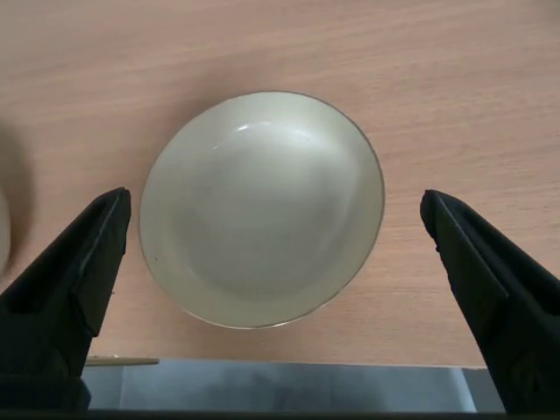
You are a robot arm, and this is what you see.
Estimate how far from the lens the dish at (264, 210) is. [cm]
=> I'd say 22.9 centimetres.
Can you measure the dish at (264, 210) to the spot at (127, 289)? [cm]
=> Around 10.0 centimetres.
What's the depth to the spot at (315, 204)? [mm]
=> About 224 millimetres.
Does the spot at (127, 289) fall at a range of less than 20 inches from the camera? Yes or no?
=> Yes
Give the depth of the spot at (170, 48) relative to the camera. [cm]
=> 29.7 centimetres, roughly.
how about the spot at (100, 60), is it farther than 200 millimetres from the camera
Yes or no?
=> Yes
